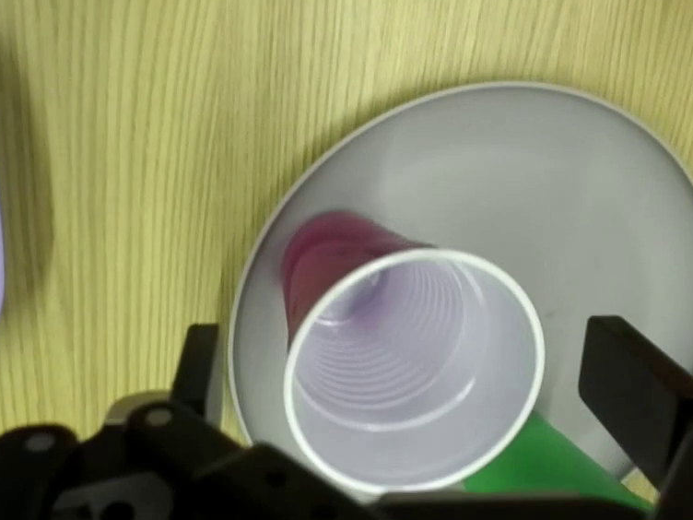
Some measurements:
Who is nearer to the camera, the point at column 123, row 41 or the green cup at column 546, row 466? The point at column 123, row 41
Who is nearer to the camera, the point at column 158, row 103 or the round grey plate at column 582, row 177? The point at column 158, row 103
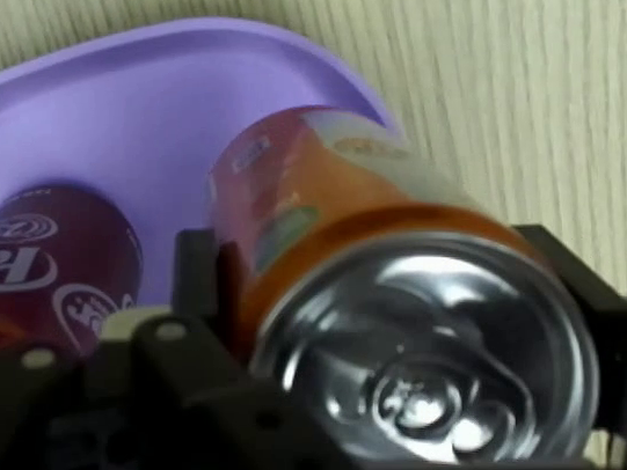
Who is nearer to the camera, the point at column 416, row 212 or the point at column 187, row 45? The point at column 416, row 212
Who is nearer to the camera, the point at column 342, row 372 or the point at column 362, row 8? The point at column 342, row 372
